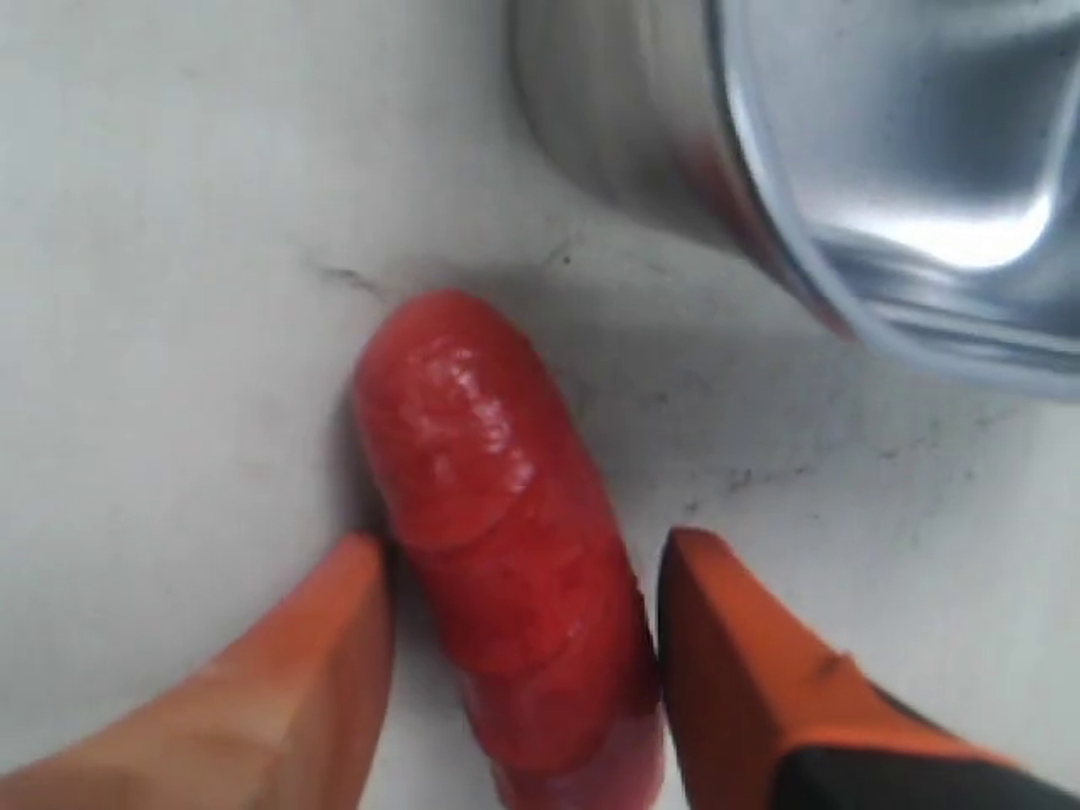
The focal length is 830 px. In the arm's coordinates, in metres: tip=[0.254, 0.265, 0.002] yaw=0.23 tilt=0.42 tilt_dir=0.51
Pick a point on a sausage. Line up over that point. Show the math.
Sausage: pixel (507, 539)
Spot straight below the gripper: (533, 590)
Offset right in the picture ≈ -0.010 m
Offset up in the picture ≈ 0.017 m
Picture right, in the arm's axes = (cos(yaw), sin(yaw)) = (cos(0.23), sin(0.23)) = (0.974, 0.228)
Picture up, in the arm's axes = (-sin(yaw), cos(yaw)) = (-0.228, 0.974)
Move = offset right * picture right + offset up * picture up = -0.010 * (0.974, 0.228) + 0.017 * (-0.228, 0.974) = (-0.014, 0.014) m
Target = tip + move = (0.254, 0.265) + (-0.014, 0.014) = (0.240, 0.279) m
Distance to move = sqrt((-0.014)^2 + 0.014^2) = 0.01980 m
Already lined up (within 0.02 m)? 0.01980 < 0.02, so yes
